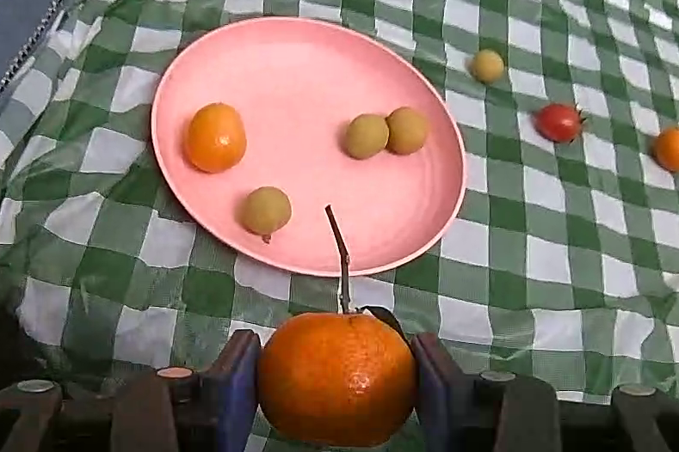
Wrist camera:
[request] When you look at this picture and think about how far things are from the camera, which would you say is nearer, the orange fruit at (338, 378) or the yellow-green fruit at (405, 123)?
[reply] It looks like the orange fruit is nearer.
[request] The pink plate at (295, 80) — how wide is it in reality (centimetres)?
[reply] I'd say 20.1 cm.
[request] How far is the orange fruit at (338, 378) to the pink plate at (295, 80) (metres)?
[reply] approx 0.334 m
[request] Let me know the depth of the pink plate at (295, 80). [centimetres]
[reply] The pink plate at (295, 80) sits about 43.9 cm away.
